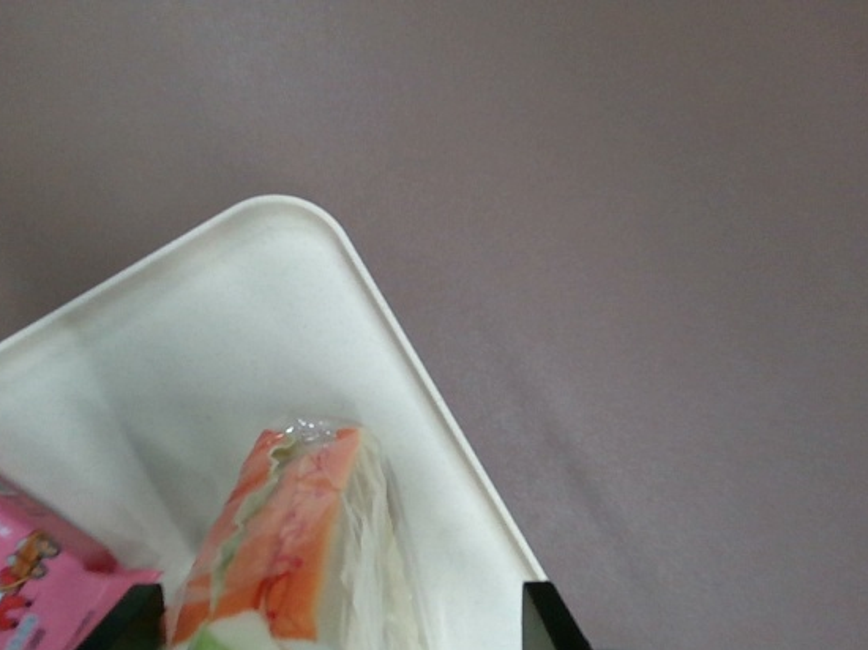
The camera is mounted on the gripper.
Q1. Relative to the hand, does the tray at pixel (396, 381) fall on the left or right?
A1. right

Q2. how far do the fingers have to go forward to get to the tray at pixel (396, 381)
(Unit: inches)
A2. 4.2 inches

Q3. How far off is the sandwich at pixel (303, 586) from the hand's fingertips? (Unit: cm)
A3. 1.8 centimeters

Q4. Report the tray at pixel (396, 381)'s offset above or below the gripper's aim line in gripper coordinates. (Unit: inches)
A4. 1.6 inches up

